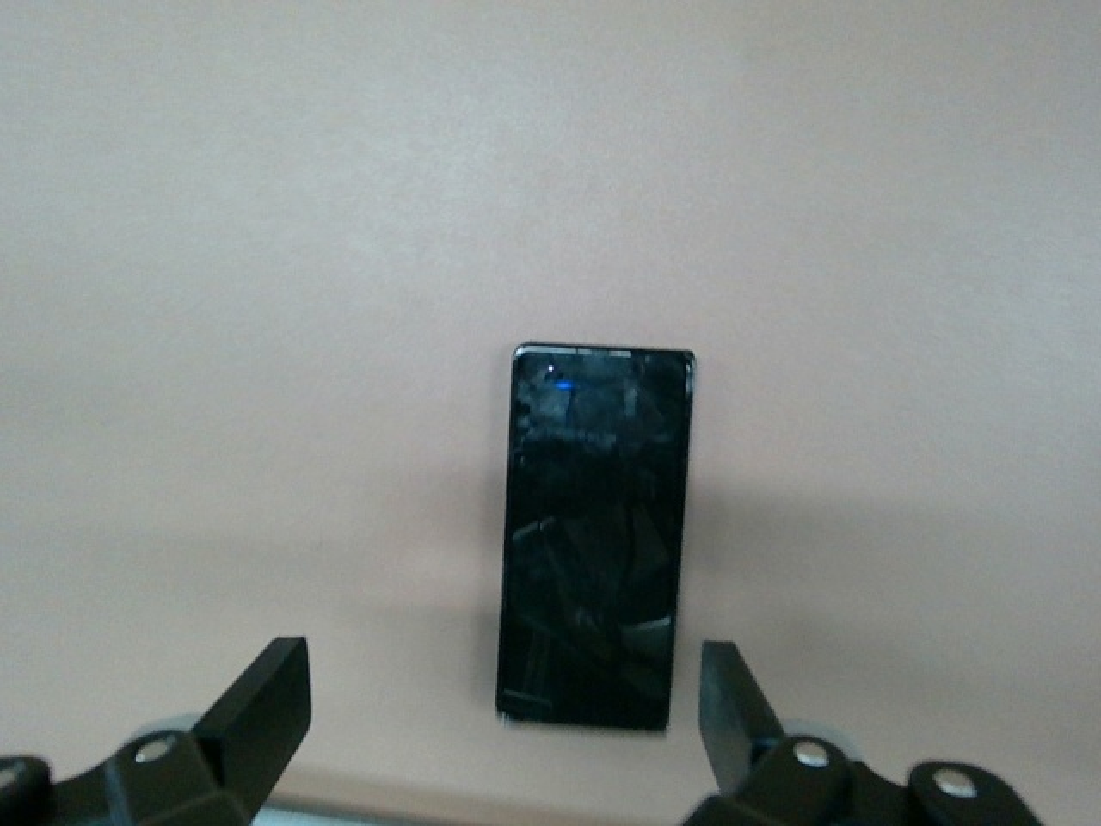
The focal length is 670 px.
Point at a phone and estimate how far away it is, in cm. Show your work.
Position in the image: (597, 422)
Opposite edges: (579, 725), (604, 347)
Size in the image = sqrt((604 - 579)^2 + (725 - 347)^2) = 379 px
True size: about 14.9 cm
Depth = focal length * true size / size in the image = 670 * 14.9 / 379 = 26.3 cm
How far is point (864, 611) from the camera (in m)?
0.274
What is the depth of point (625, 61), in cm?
25.4
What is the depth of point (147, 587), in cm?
27.7
